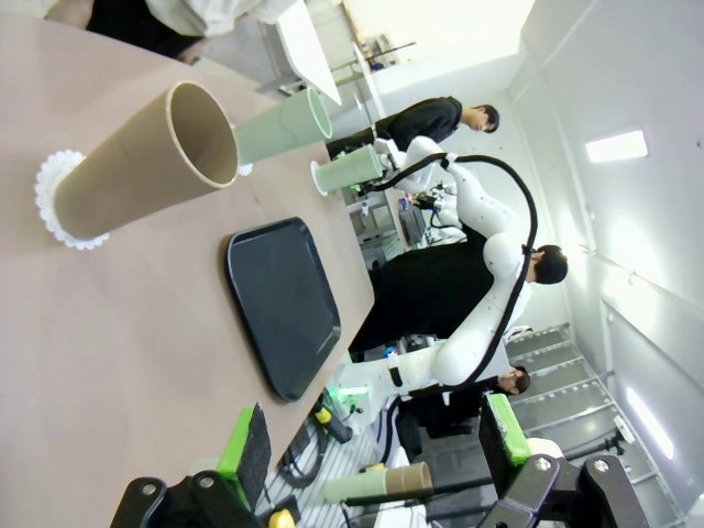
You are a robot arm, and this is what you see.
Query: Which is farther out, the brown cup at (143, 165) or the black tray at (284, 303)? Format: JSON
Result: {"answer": "black tray"}
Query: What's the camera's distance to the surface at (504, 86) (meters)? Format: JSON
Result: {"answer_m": 4.382}
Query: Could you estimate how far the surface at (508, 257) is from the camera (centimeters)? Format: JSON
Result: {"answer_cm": 102.3}
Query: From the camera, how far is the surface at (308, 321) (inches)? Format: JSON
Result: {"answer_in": 28.7}
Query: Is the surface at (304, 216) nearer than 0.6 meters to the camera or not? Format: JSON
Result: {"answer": false}
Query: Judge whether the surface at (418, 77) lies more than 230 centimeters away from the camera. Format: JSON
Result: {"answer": true}
